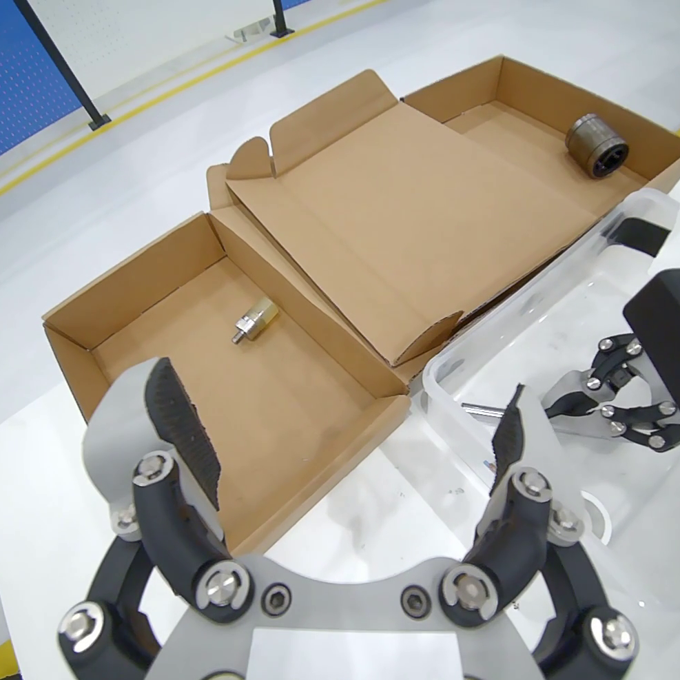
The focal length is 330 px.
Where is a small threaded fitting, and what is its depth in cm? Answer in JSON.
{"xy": [255, 321], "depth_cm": 35.2}
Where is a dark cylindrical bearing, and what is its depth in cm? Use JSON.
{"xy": [597, 147], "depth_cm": 39.6}
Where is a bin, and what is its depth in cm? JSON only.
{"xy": [449, 359], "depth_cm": 24.3}
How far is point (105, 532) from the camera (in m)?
0.300
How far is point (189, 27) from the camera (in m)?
1.995
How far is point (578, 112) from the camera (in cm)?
43.6
